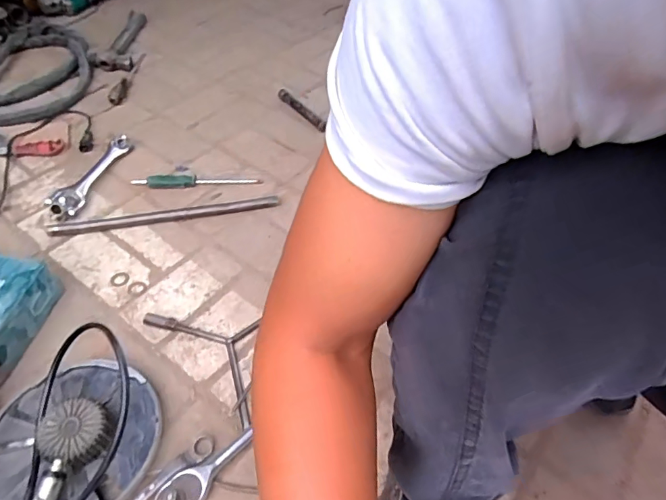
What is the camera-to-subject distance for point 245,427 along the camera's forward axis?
1.923 ft

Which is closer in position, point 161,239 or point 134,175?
point 161,239

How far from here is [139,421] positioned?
0.561m

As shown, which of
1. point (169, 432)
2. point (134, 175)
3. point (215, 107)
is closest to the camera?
point (169, 432)

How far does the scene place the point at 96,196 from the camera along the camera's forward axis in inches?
34.25

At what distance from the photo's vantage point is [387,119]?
18.2 cm

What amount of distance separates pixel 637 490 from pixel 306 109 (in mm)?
940

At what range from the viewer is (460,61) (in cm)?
15.6

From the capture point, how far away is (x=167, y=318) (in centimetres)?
69.3

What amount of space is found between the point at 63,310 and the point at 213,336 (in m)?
0.235

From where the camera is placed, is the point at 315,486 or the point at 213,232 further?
the point at 213,232

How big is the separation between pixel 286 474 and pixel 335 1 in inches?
64.12

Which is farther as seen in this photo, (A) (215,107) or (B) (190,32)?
(B) (190,32)

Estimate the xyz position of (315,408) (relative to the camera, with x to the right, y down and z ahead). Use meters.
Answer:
(-0.011, 0.095, 0.277)

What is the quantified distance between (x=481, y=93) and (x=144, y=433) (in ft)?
1.850

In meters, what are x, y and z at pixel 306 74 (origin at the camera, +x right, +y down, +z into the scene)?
(-0.073, -0.480, 1.259)

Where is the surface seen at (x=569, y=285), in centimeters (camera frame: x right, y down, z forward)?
(9.0, 1.4, 17.5)

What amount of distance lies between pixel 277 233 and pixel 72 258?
1.131ft

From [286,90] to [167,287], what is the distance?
2.076ft

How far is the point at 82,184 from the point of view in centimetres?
88.0

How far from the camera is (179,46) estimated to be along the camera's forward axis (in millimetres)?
1376

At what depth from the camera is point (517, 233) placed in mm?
178

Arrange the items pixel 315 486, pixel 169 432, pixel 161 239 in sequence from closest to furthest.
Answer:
pixel 315 486 < pixel 169 432 < pixel 161 239
